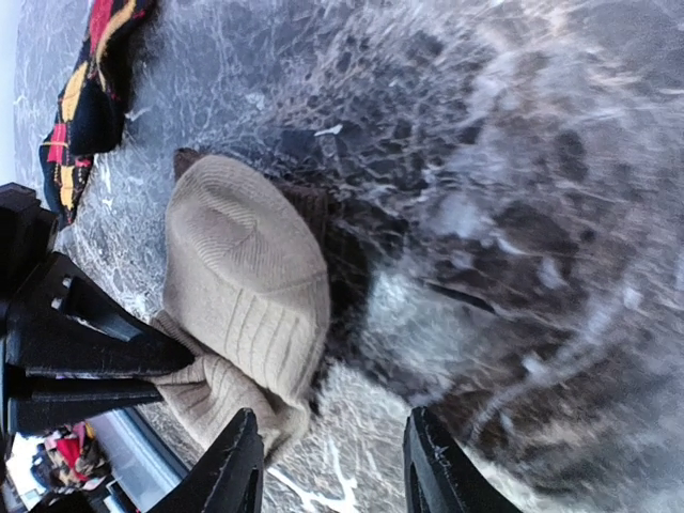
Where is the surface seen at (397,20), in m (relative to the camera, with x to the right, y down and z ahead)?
(0.015, -0.055, 0.072)

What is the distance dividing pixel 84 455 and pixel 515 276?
74.7 cm

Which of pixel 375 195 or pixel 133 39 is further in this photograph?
pixel 133 39

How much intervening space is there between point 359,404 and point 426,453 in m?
0.040

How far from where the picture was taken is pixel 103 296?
136mm

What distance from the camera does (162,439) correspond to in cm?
25.1

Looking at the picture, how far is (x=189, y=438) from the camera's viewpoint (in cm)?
21.0

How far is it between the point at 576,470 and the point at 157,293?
19.1 centimetres

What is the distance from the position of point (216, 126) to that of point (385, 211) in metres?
0.069

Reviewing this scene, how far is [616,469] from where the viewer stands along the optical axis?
64 millimetres

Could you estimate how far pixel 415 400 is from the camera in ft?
0.319

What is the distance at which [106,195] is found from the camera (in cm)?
19.1

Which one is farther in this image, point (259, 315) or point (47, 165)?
point (47, 165)

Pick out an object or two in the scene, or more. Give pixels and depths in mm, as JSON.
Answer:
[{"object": "tan sock", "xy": [241, 278], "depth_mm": 104}]

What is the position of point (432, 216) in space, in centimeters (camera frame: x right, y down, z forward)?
(2.3, -0.9, 8.2)

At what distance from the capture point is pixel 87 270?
253 mm

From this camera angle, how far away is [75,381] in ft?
0.359

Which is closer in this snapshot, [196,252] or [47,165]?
[196,252]
